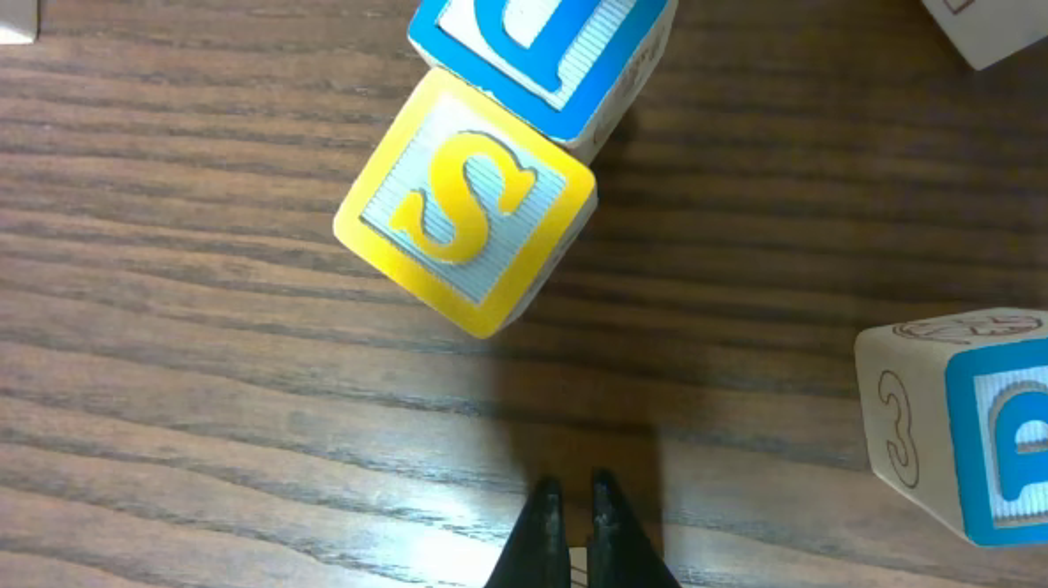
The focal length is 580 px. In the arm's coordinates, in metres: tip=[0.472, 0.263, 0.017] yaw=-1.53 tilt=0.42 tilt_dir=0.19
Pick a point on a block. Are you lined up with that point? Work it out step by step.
Block: at (469, 203)
Going straight down, the gripper lands at: (567, 485)
Offset right in the picture ~ -0.013 m
Offset up in the picture ~ 0.051 m
Picture right, in the arm's axes = (cos(yaw), sin(yaw)) = (cos(-1.53), sin(-1.53)) = (0.041, -0.999)
Picture up, in the arm's axes = (-sin(yaw), cos(yaw)) = (0.999, 0.041)
Move = offset right * picture right + offset up * picture up = -0.013 * (0.041, -0.999) + 0.051 * (0.999, 0.041) = (0.050, 0.015) m
New position = tip + move = (0.472, 0.263) + (0.050, 0.015) = (0.522, 0.278) m
Distance to move = sqrt(0.050**2 + 0.015**2) = 0.052 m
Lined up (within 0.02 m)? 0.052 >= 0.02, so no
